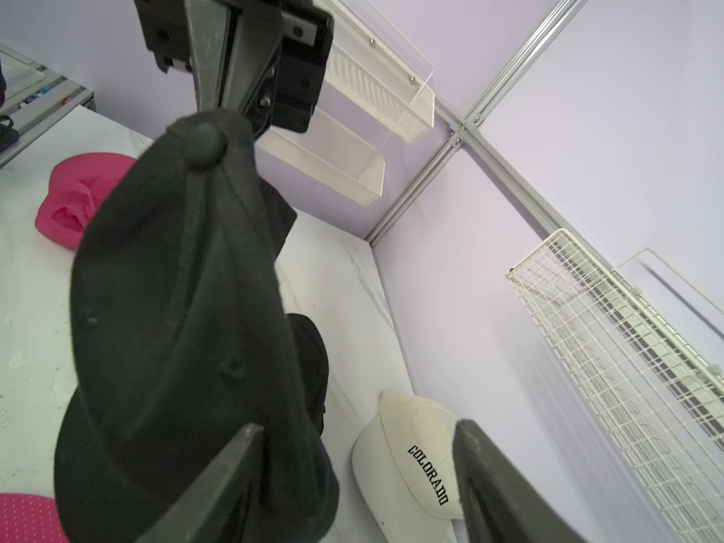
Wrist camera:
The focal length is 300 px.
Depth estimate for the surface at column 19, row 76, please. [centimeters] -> 51.2
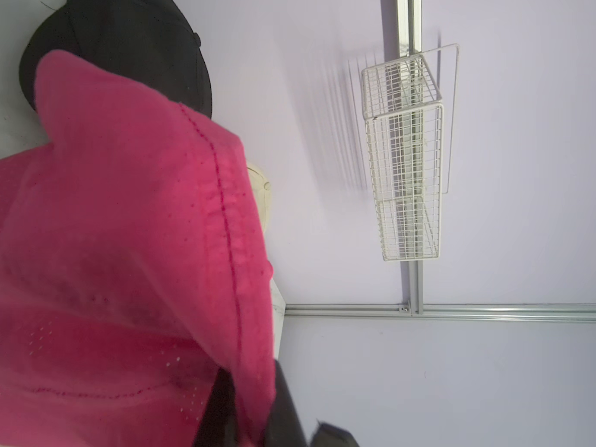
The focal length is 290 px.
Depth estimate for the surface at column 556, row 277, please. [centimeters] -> 76.7
